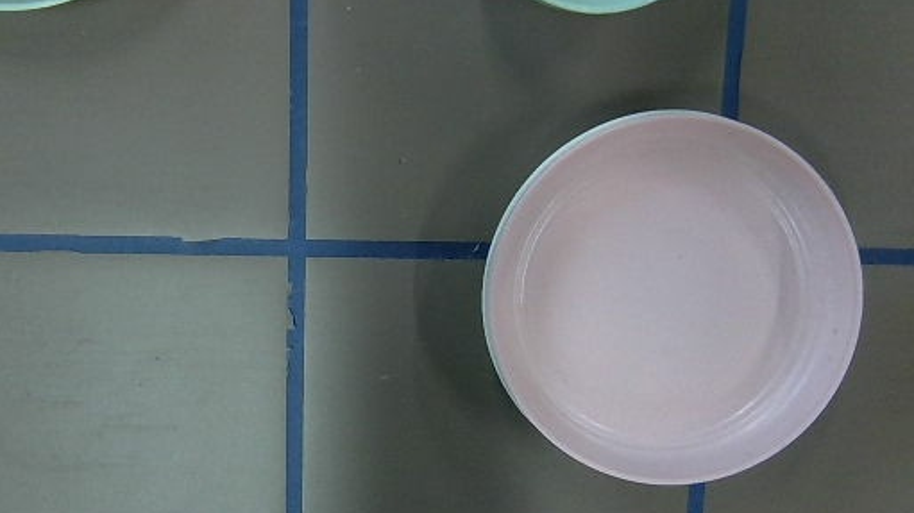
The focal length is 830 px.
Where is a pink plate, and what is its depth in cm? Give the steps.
Position in the image: (675, 294)
Endpoints: (540, 430), (805, 165)
Size in pixels = sqrt((805 - 540)^2 + (430 - 165)^2) = 375 px
Physical size ≈ 20.0 cm
Depth = focal length * physical size / size in pixels = 830 * 20.0 / 375 = 44.3 cm
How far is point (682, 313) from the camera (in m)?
0.476
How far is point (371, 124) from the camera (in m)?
0.462
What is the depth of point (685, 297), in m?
0.475
